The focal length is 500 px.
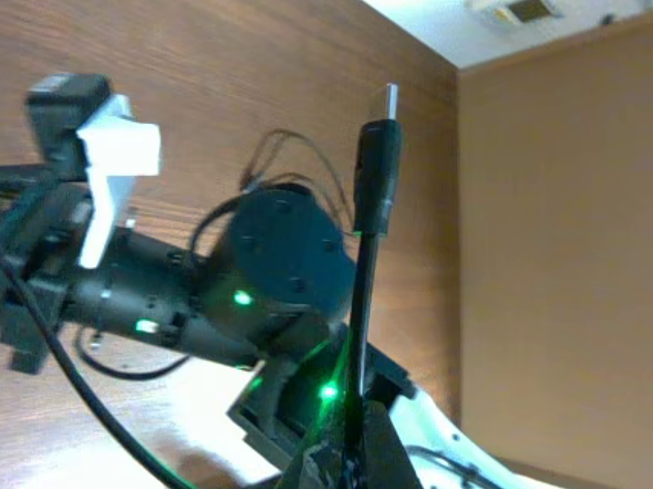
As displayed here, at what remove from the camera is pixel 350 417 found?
8.3cm

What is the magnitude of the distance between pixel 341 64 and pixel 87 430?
0.608 m

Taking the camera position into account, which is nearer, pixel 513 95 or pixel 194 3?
pixel 194 3

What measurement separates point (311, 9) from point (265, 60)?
0.140m

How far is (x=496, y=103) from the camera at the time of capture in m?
1.047

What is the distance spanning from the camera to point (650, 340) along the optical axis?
0.809 metres

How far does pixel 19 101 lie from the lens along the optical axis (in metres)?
0.455

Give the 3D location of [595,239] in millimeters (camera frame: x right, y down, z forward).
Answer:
(502, -10, 887)

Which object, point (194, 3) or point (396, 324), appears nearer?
point (194, 3)

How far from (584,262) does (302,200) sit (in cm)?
82.8

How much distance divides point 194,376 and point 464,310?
660 mm

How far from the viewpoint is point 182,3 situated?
58.4 centimetres

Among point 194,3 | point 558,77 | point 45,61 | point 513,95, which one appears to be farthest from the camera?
point 513,95

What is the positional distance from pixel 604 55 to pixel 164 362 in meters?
0.924

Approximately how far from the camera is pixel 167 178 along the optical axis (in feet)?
1.832

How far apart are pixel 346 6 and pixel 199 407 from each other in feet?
2.111

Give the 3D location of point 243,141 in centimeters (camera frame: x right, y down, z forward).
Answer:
(-10.3, -13.0, 63.9)

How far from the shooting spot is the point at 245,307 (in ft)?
0.741

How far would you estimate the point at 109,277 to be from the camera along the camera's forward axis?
257 mm

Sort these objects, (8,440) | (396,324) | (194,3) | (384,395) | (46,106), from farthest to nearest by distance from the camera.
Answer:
1. (396,324)
2. (194,3)
3. (8,440)
4. (384,395)
5. (46,106)

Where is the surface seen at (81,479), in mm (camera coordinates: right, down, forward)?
(-229, 221, 478)

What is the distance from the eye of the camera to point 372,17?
85.9 cm
